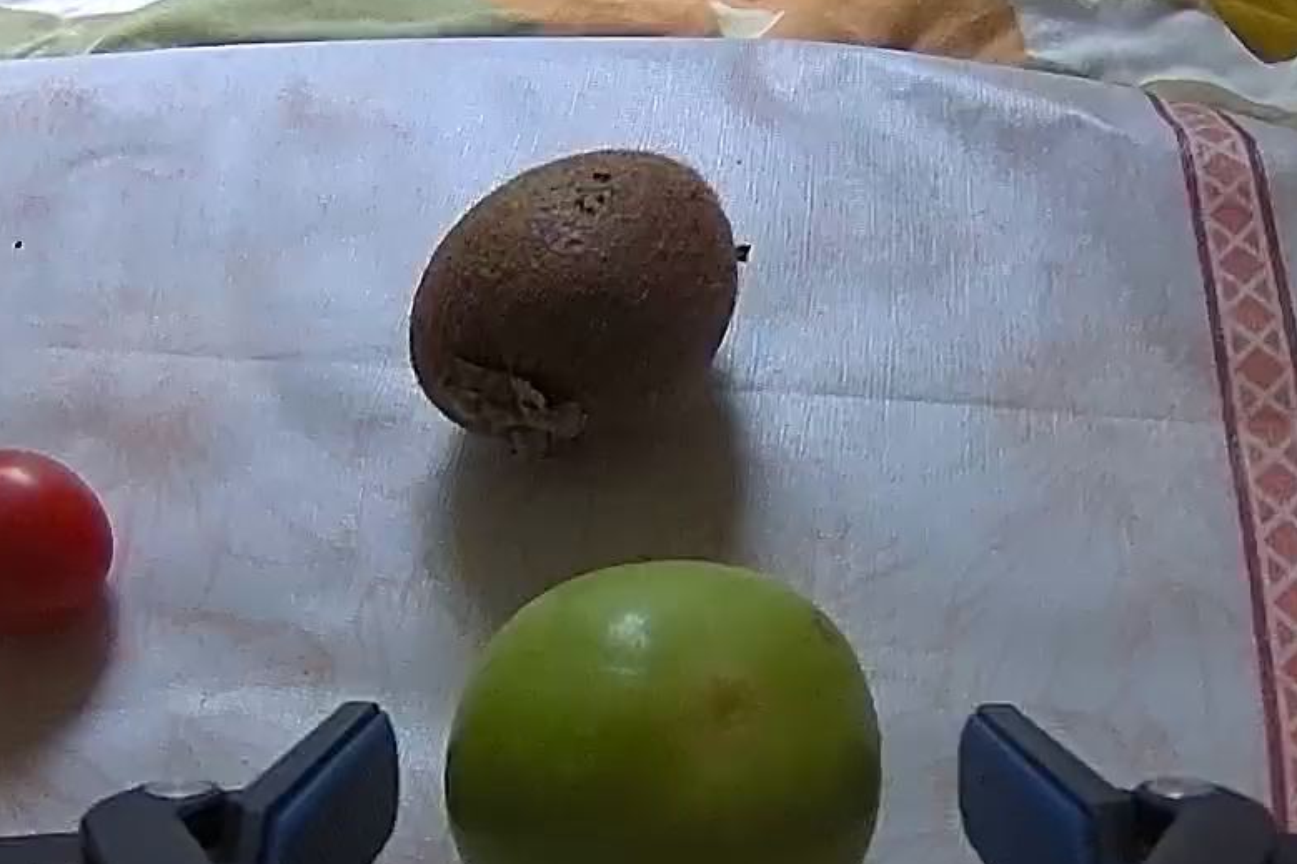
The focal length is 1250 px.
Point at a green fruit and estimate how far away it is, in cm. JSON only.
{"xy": [665, 768], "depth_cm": 11.2}
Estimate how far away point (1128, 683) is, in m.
0.177
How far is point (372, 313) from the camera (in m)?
0.238
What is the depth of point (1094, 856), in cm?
9.4
